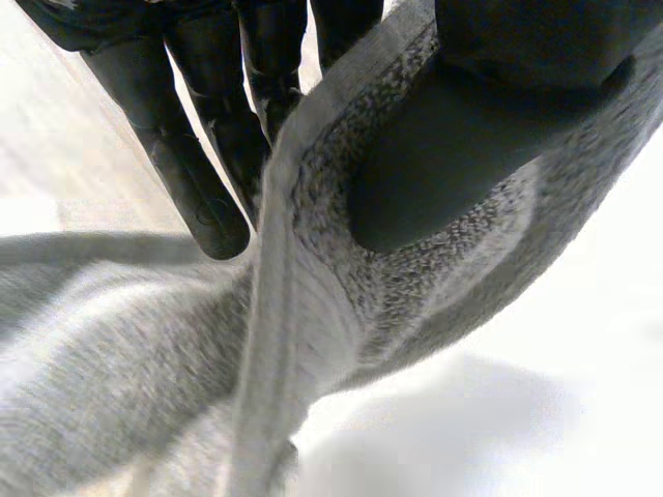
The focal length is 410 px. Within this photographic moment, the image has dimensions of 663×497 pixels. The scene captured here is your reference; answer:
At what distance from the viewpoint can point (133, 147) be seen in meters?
0.581

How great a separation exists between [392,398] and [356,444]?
57mm

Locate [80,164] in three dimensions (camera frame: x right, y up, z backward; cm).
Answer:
(-34.6, 12.1, -55.3)

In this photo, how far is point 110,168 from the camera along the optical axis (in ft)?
1.862

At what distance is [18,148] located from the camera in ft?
1.728

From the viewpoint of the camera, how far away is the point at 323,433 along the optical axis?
0.418 metres

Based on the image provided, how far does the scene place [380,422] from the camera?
386 mm

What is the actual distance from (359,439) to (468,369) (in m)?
0.122

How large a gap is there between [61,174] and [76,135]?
0.192ft

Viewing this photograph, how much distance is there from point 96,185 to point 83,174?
0.022 m

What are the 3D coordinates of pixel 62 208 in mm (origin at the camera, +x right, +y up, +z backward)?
(-362, 58, -541)

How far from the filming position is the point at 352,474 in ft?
1.148

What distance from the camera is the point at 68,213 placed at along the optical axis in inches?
21.36

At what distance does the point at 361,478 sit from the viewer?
34.0cm

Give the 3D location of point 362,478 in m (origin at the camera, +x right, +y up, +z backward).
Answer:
(0.025, -0.191, -0.340)

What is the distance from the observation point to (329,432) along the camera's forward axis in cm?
41.5

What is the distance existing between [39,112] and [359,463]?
58.8 centimetres
